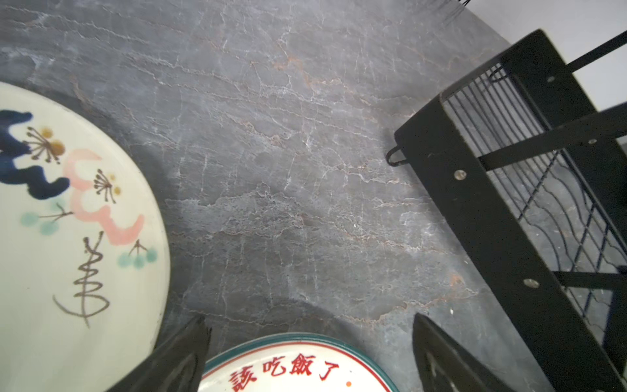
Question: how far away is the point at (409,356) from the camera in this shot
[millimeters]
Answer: Roughly 183 millimeters.

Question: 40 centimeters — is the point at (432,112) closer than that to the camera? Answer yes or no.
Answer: yes

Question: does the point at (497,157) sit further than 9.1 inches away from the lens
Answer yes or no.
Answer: no

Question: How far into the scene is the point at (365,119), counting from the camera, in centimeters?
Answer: It's about 22.7 centimeters away.

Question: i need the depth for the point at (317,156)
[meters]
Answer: Roughly 0.196 meters from the viewpoint.

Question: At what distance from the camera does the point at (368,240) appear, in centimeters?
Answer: Approximately 19.4 centimeters.

